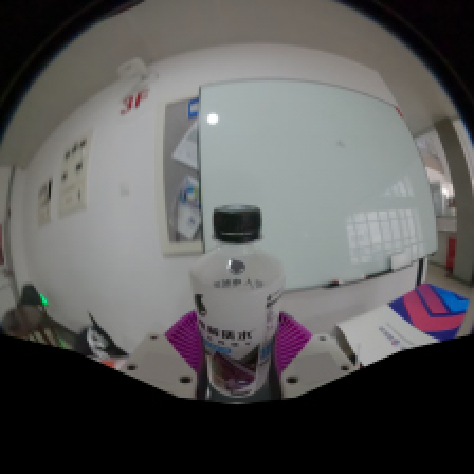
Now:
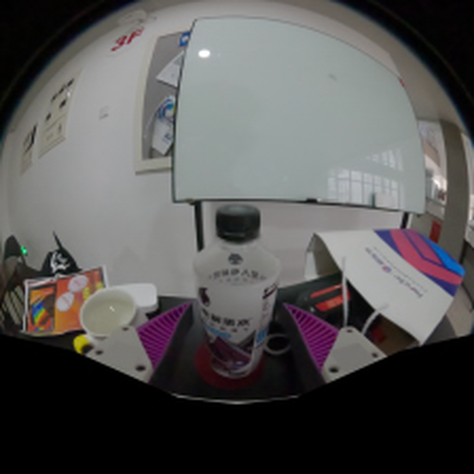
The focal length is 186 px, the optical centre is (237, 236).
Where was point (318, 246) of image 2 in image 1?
[339, 333]
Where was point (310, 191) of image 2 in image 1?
[331, 274]
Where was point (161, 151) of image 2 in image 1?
[187, 235]
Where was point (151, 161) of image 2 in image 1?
[178, 245]
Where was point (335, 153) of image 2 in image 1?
[351, 230]
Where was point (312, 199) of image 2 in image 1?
[334, 283]
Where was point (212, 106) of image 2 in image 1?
[234, 203]
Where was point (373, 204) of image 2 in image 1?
[390, 267]
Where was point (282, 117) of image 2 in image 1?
[300, 206]
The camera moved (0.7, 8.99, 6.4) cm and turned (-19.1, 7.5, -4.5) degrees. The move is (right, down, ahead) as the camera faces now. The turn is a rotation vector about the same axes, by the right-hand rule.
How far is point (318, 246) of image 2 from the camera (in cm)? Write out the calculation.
Match in image 1: (339, 333)
Lens distortion: too large to triangulate
Estimated depth ≈ 34.5 cm
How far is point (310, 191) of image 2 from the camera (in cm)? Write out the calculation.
Match in image 1: (331, 274)
Lens distortion: too large to triangulate
Estimated depth ≈ 52.2 cm
